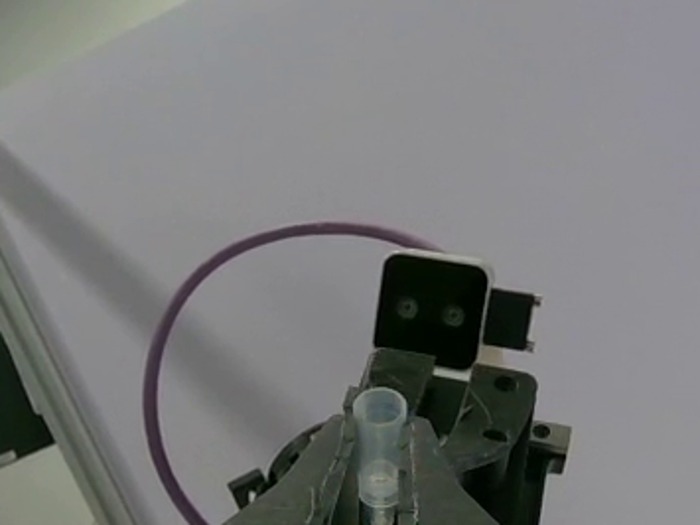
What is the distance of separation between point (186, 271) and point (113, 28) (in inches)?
61.56

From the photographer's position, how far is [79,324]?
2.695ft

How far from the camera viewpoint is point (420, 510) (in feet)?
0.307

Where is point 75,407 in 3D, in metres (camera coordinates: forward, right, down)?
(0.809, -0.282, 0.150)

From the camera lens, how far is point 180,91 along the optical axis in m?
0.827

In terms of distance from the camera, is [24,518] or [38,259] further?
[24,518]

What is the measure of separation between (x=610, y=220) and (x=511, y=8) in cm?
23.6

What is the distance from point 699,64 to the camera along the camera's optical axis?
78.1 centimetres

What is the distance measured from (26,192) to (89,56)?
0.155 m

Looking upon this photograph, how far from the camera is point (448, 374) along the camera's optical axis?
0.293 meters

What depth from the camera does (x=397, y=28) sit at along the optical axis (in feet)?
2.659

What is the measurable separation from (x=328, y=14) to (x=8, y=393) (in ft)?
1.932

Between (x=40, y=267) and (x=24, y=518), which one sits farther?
(x=24, y=518)

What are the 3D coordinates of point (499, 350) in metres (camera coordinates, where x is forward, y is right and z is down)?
(0.297, 0.059, 0.034)

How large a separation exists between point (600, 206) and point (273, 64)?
1.194ft

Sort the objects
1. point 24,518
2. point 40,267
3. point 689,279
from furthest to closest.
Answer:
point 24,518
point 40,267
point 689,279

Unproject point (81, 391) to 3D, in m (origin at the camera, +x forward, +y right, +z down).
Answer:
(0.817, -0.278, 0.135)

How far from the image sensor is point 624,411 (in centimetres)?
76.9

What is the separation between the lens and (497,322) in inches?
11.49

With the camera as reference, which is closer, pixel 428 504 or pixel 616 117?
pixel 428 504

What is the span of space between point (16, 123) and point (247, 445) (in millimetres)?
409

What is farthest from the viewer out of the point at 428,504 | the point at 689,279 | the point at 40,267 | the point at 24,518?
the point at 24,518

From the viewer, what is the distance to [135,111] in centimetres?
83.0
